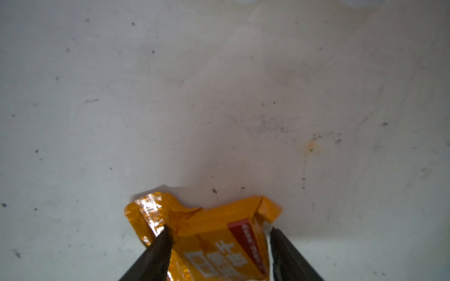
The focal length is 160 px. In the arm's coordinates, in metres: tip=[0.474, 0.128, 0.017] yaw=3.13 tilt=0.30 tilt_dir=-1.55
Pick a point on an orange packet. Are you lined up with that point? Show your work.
Orange packet: at (207, 225)
Where the gripper would land: (218, 239)
Offset right in the image ≈ -0.006 m
Offset up in the image ≈ 0.018 m
Image right, in the arm's axes = (cos(yaw), sin(yaw)) = (cos(3.13), sin(3.13)) = (-1.000, 0.012)
Image up, in the arm's axes = (-sin(yaw), cos(yaw)) = (-0.012, -1.000)
Move = offset right × image right + offset up × image up = -0.006 × (-1.000, 0.012) + 0.018 × (-0.012, -1.000) = (0.006, -0.018) m
Goal = tip + move = (0.474, 0.128) + (0.006, -0.018) = (0.480, 0.110) m
Distance to move = √(0.006² + (-0.018)²) = 0.019 m
Lined up (within 0.02 m)? 0.019 < 0.02, so yes
